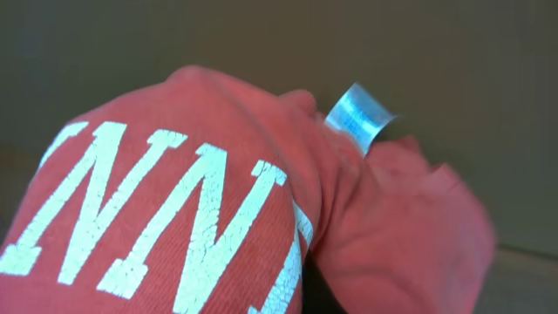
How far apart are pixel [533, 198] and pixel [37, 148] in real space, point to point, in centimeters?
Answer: 53.5 cm
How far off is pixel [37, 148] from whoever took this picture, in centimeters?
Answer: 31.5 cm
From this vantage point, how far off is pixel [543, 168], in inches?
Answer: 10.4 in
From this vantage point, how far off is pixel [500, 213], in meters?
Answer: 0.301 m
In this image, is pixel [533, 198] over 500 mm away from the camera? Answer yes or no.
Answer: no
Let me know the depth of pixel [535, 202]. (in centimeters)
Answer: 29.0 cm
